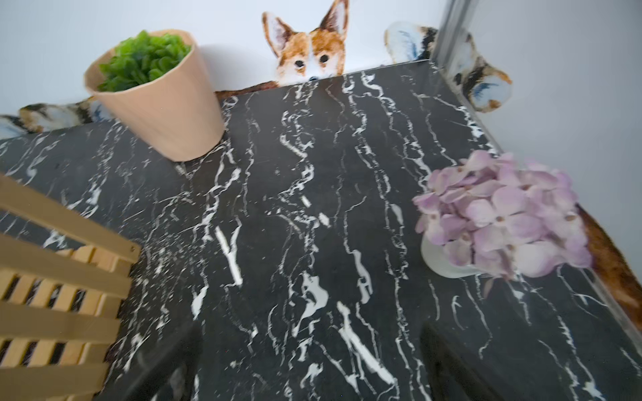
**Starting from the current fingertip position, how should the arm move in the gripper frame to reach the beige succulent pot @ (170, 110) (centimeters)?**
Left 17.6 centimetres, then up 6.0 centimetres, then forward 23.1 centimetres.

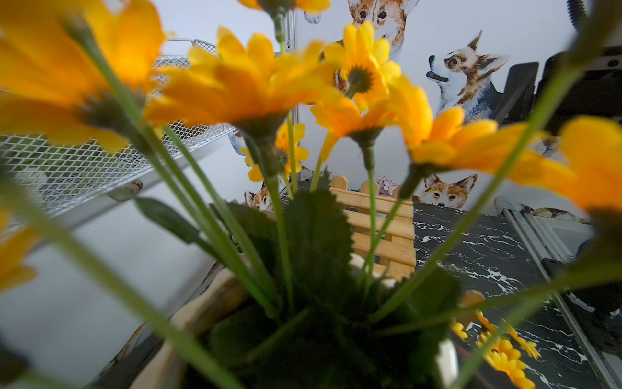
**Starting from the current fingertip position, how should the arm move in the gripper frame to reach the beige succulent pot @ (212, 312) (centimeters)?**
Left 3.2 centimetres, then up 1.9 centimetres, then back 1.3 centimetres.

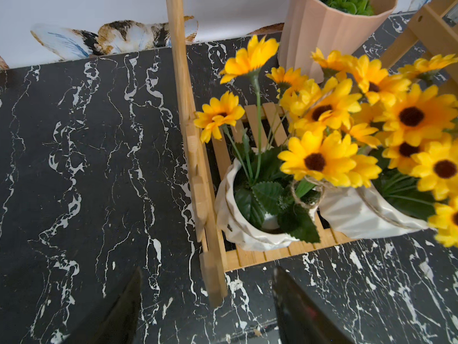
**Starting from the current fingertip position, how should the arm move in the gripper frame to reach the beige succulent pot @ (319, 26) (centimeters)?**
Right 15.2 centimetres, then up 13.0 centimetres, then forward 25.0 centimetres.

